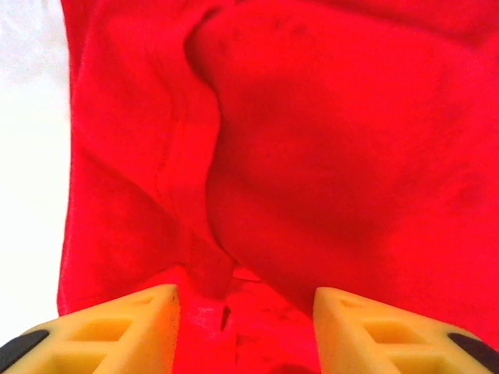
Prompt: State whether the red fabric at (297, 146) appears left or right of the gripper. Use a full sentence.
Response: The lateral correction needed for the red fabric at (297, 146) is to the right.

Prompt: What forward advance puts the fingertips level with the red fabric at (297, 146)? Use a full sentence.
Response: For the fingertips to be even with the red fabric at (297, 146), the arm must advance 1.8 in.

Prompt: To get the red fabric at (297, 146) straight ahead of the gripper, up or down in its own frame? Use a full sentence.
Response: In the end effector's frame, pointing straight at the red fabric at (297, 146) requires the gripper to move up.

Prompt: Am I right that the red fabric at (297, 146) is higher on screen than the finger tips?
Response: Yes.

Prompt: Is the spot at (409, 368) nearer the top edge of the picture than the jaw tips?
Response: No.

